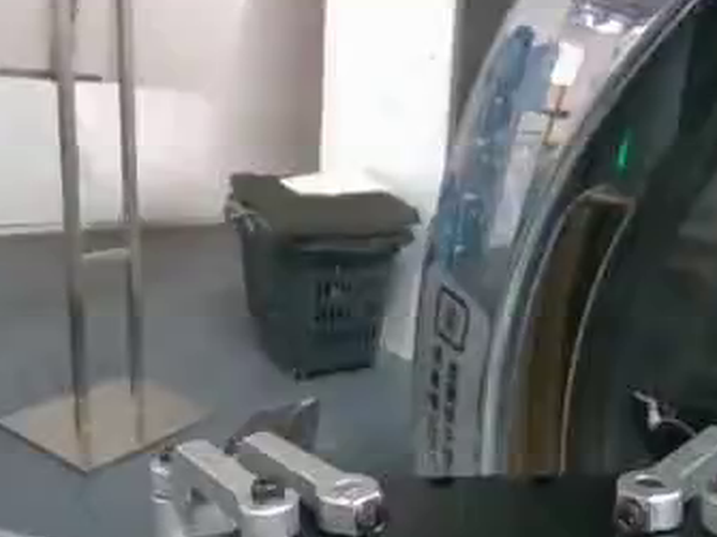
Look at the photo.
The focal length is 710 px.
Tell me the distance from the viewpoint to point (444, 450).

Close to 314 mm.

Guess how far point (287, 185) is from the lens.

Somewhere near 1620 mm.

what depth is point (275, 326) at

Around 1644 mm.

